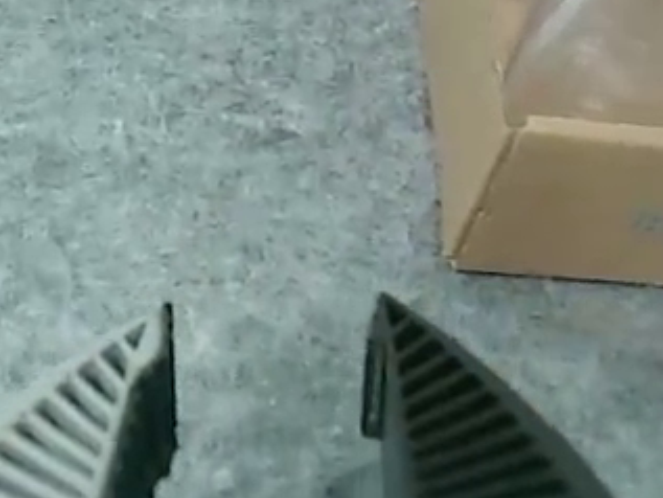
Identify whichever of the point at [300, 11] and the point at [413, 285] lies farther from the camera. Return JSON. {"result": "point at [300, 11]"}
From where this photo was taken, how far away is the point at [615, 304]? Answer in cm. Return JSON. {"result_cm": 24.2}
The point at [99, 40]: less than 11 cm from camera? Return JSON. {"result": false}
